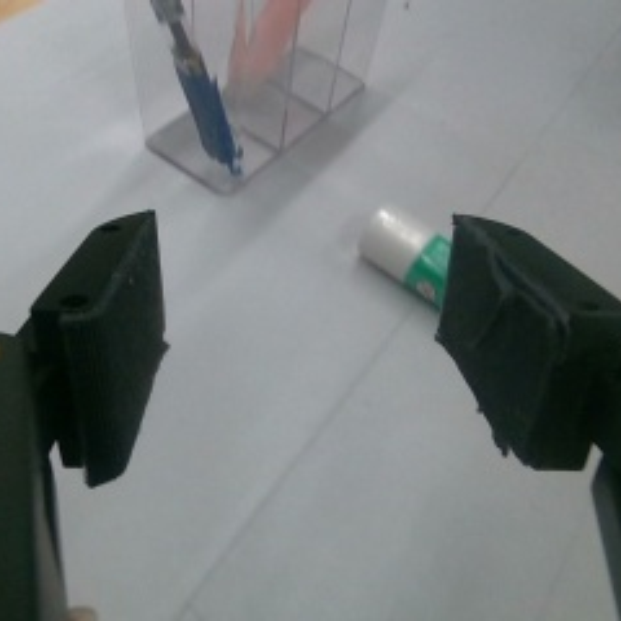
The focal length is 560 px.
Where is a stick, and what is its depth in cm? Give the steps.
Position in the image: (410, 254)
Edge pixels: (395, 278), (428, 228)
Size in pixels = √((428 − 395)² + (278 − 228)²) = 60 px
Physical size ≈ 2.4 cm
Depth = focal length × physical size / size in pixels = 560 × 2.4 / 60 = 22.4 cm
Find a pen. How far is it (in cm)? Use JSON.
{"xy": [203, 99], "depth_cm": 23.4}
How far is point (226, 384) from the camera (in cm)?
21.7
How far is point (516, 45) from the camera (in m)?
0.363
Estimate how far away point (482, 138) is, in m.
0.308
